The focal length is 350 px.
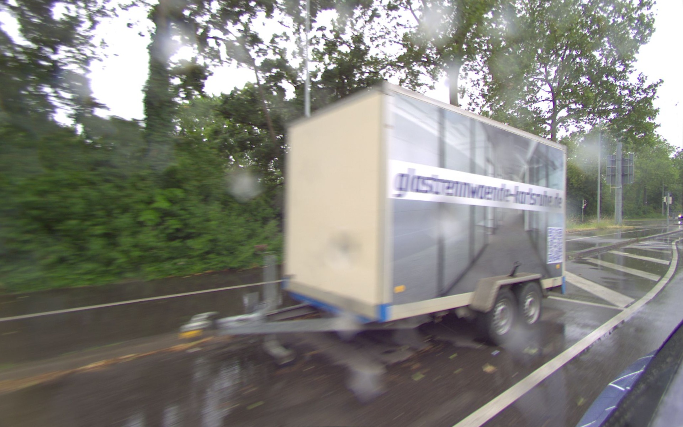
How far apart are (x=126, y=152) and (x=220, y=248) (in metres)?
3.08

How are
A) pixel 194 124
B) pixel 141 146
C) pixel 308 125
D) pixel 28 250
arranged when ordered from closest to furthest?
pixel 308 125 → pixel 28 250 → pixel 141 146 → pixel 194 124

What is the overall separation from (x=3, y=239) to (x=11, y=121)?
3199mm

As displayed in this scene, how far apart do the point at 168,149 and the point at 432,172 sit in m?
7.59

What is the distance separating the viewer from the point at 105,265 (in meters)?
6.63

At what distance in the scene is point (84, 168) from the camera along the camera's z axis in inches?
316

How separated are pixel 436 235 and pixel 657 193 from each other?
9306 centimetres

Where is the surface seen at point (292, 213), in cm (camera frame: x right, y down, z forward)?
(-59, 5, 471)

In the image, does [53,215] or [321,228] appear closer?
[321,228]

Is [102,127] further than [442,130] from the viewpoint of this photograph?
Yes

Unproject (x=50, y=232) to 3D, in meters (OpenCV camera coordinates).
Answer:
(-5.55, 0.43, 6.85)

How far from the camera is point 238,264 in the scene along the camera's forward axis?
7.85m

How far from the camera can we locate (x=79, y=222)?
6.66m

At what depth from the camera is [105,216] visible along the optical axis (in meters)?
6.87

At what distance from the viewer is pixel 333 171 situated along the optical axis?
13.2 ft

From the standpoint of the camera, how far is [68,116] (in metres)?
10.5

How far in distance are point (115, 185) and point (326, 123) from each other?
580 cm

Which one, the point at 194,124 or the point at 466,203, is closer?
the point at 466,203

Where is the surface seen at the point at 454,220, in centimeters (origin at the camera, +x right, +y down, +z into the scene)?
(128, 12, 387)

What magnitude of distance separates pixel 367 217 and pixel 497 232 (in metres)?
1.89

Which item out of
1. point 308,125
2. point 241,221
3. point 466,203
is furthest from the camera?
point 241,221

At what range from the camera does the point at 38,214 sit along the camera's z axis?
5.95m

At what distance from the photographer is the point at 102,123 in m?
8.03
